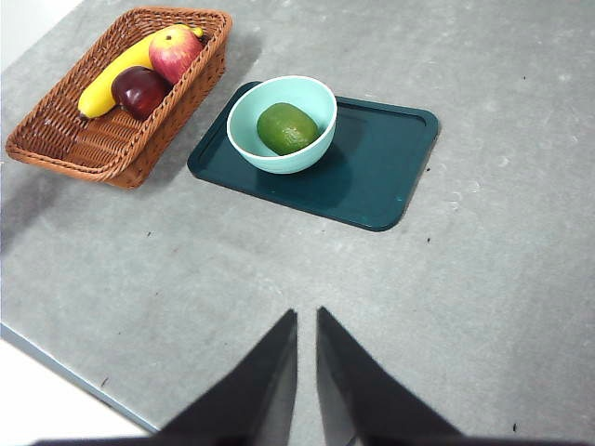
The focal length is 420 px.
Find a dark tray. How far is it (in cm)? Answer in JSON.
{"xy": [390, 177], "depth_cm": 44.3}
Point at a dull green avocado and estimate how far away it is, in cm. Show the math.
Pixel: (286, 128)
Edges: (268, 147), (303, 111)
Size in the image = sqrt((303 - 268)^2 + (147 - 111)^2) = 50 px
Real size: about 5.4 cm
Depth = focal length * real size / size in the image = 420 * 5.4 / 50 = 45.4 cm
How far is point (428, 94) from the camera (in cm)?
50.0
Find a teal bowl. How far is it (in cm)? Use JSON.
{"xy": [240, 135], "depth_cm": 45.8}
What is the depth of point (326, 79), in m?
0.551
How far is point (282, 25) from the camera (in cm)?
63.5
